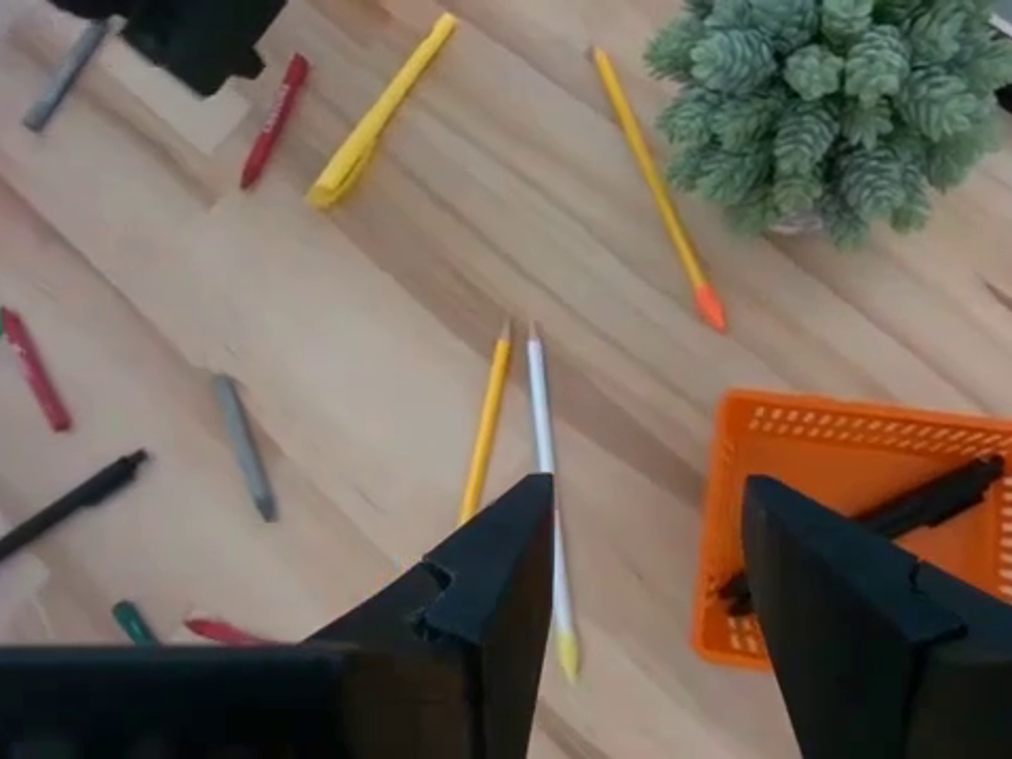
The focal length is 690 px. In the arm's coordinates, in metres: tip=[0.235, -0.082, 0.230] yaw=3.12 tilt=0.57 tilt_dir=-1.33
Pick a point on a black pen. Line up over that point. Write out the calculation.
Black pen: pixel (941, 500)
Where the gripper would land: (689, 509)
Offset right in the image: about 0.117 m
Offset up in the image: about 0.005 m
Image right, in the arm's axes = (cos(yaw), sin(yaw)) = (cos(3.12), sin(3.12)) = (-1.000, 0.022)
Image up, in the arm's axes = (-sin(yaw), cos(yaw)) = (-0.022, -1.000)
Move = offset right * image right + offset up * image up = 0.117 * (-1.000, 0.022) + 0.005 * (-0.022, -1.000) = (-0.117, -0.002) m
Goal = tip + move = (0.235, -0.082) + (-0.117, -0.002) = (0.118, -0.084) m
Length of the move = sqrt((-0.117)^2 + (-0.002)^2) = 0.117 m
Lined up before the move (within 0.02 m)? 0.117 >= 0.02, so no
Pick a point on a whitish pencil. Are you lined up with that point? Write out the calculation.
Whitish pencil: pixel (545, 456)
Where the gripper would land: (689, 509)
Offset right in the image: about -0.074 m
Offset up in the image: about 0.026 m
Image right, in the arm's axes = (cos(yaw), sin(yaw)) = (cos(3.12), sin(3.12)) = (-1.000, 0.022)
Image up, in the arm's axes = (-sin(yaw), cos(yaw)) = (-0.022, -1.000)
Move = offset right * image right + offset up * image up = -0.074 * (-1.000, 0.022) + 0.026 * (-0.022, -1.000) = (0.073, -0.028) m
Goal = tip + move = (0.235, -0.082) + (0.073, -0.028) = (0.308, -0.110) m
Length of the move = sqrt(0.073^2 + (-0.028)^2) = 0.078 m
Lined up (within 0.02 m)? 0.078 >= 0.02, so no
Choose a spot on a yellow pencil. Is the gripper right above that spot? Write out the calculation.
Yellow pencil: pixel (485, 422)
Where the gripper would land: (689, 509)
Offset right in the image: about -0.105 m
Offset up in the image: about 0.045 m
Image right, in the arm's axes = (cos(yaw), sin(yaw)) = (cos(3.12), sin(3.12)) = (-1.000, 0.022)
Image up, in the arm's axes = (-sin(yaw), cos(yaw)) = (-0.022, -1.000)
Move = offset right * image right + offset up * image up = -0.105 * (-1.000, 0.022) + 0.045 * (-0.022, -1.000) = (0.104, -0.047) m
Goal = tip + move = (0.235, -0.082) + (0.104, -0.047) = (0.339, -0.129) m
Length of the move = sqrt(0.104^2 + (-0.047)^2) = 0.114 m
Lined up (within 0.02 m)? 0.114 >= 0.02, so no
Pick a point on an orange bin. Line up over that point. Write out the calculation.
Orange bin: pixel (903, 517)
Where the gripper would land: (689, 509)
Offset right in the image: about 0.099 m
Offset up in the image: about -0.004 m
Image right, in the arm's axes = (cos(yaw), sin(yaw)) = (cos(3.12), sin(3.12)) = (-1.000, 0.022)
Image up, in the arm's axes = (-sin(yaw), cos(yaw)) = (-0.022, -1.000)
Move = offset right * image right + offset up * image up = 0.099 * (-1.000, 0.022) + (-0.004) * (-0.022, -1.000) = (-0.099, 0.006) m
Goal = tip + move = (0.235, -0.082) + (-0.099, 0.006) = (0.136, -0.076) m
Length of the move = sqrt((-0.099)^2 + 0.006^2) = 0.099 m
Lined up before the move (within 0.02 m)? 0.099 >= 0.02, so no
